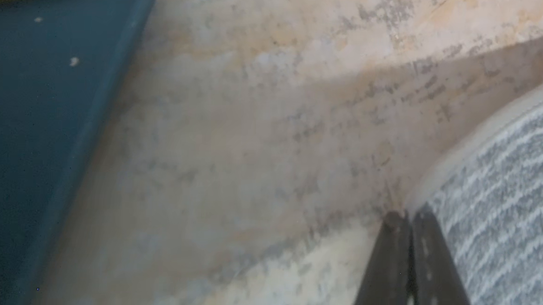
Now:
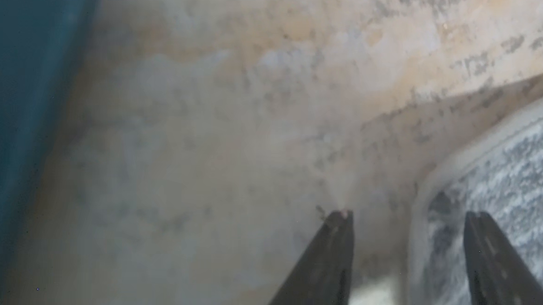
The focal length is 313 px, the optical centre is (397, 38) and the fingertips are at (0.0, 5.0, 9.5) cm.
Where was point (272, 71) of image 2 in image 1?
[264, 67]
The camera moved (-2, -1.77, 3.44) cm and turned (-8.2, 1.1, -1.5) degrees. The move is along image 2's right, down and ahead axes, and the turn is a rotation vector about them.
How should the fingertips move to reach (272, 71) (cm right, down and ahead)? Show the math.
In image 1: (264, 67)
Lens distortion: small
Corrected for the turn = (264, 67) rotated by (8.2, -1.1, 1.5) degrees = (257, 19)
Parallax in y = 19 − 71 = -52 px
Pixels from centre = 19 − 38 = -19 px
Depth = (focal length × move down − pixels from centre × move ahead) ÷ parallax = (313 × (-1.77) − (-19) × 3.44) ÷ (-52) = (-554.01 − (-65.36)) ÷ (-52) = -488.65 ÷ (-52) = 9.4 cm
Right of the camera = (x − centre x) × depth ÷ focal length = (272 − 397) × 9.4 ÷ 313 = -3.8 cm
Down from the camera = (y − centre y) × depth ÷ focal length = (71 − 38) × 9.4 ÷ 313 = 1.0 cm
Offset = (right, down, depth) − fingertips = (-3.8, 1.0, 9.4) − (0.0, 5.0, 9.5) = (-3.8, -4.0, -0.1) cm
Between the fingers? no
